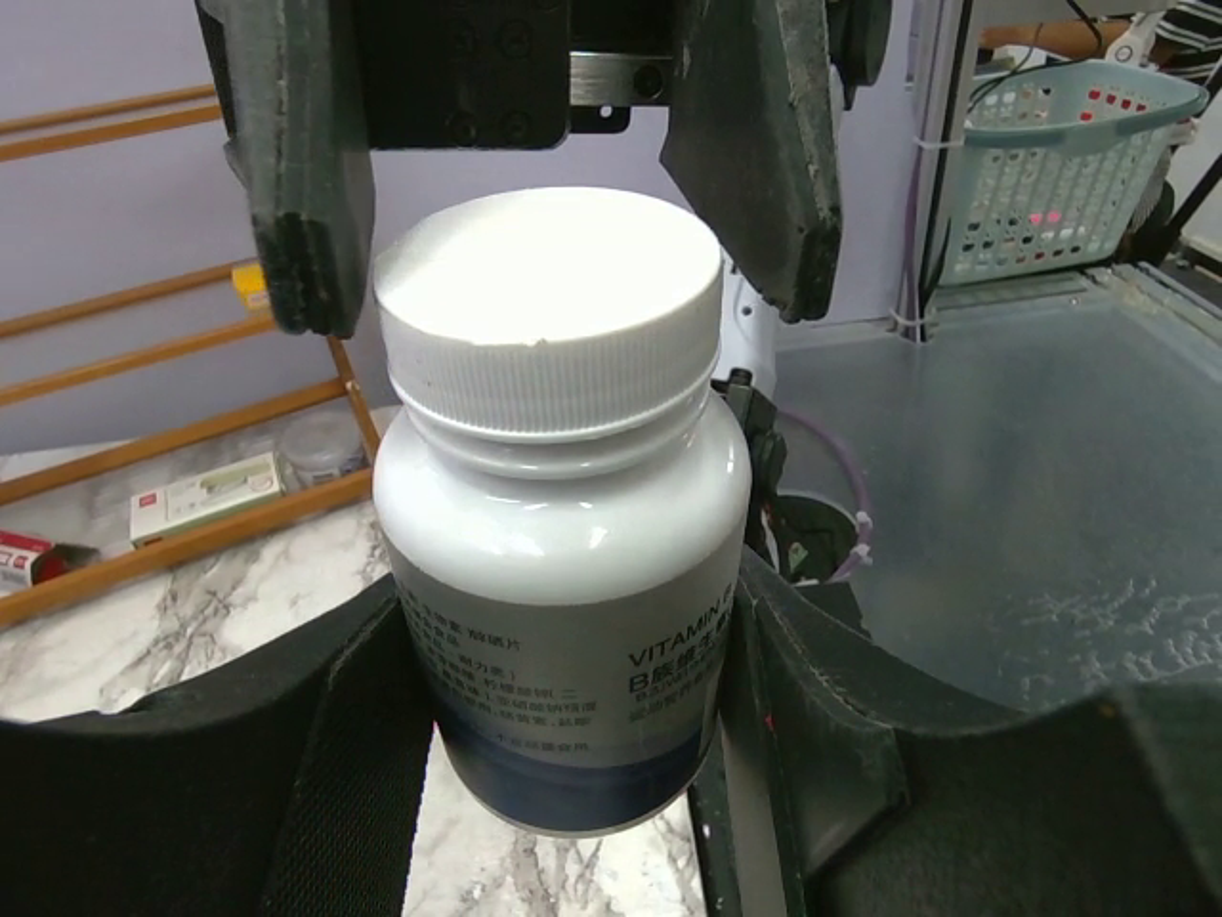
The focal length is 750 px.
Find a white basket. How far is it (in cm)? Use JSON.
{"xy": [1066, 142], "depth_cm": 70.8}
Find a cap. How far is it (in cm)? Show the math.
Position in the image: (554, 314)
Edges: (380, 314), (718, 314)
Apparent span = 718 − 380 = 338 px
Real span ≈ 3.5 cm
Depth = focal length × real span ÷ apparent span = 750 × 3.5 ÷ 338 = 7.8 cm
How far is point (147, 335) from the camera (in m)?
0.640
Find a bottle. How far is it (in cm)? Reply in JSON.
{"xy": [562, 469], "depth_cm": 7.8}
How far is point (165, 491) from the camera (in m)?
0.588
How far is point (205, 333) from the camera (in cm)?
58.8
